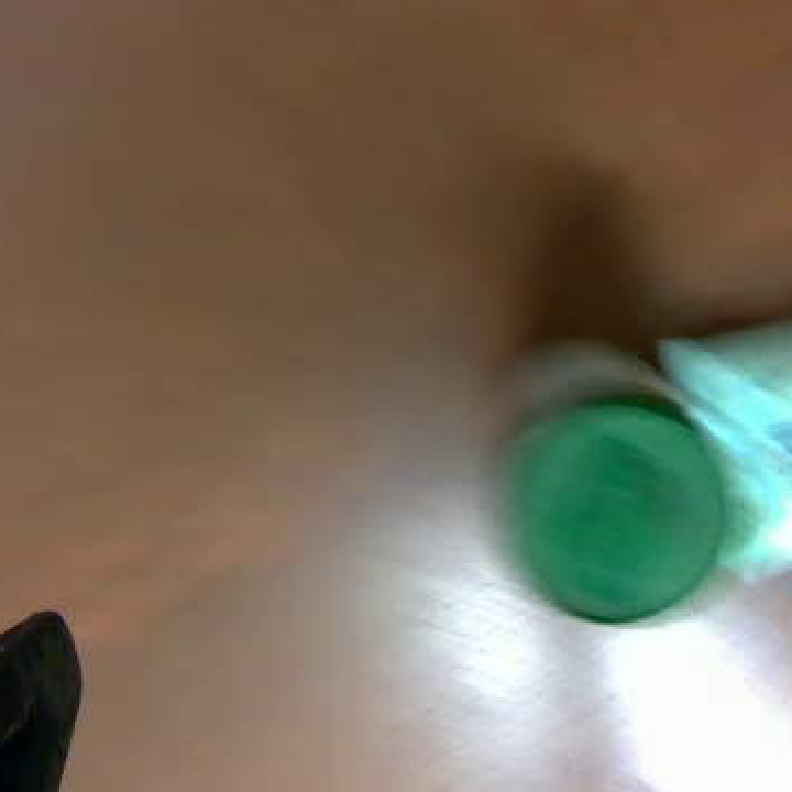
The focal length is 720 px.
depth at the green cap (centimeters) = 19.1
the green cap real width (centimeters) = 5.5
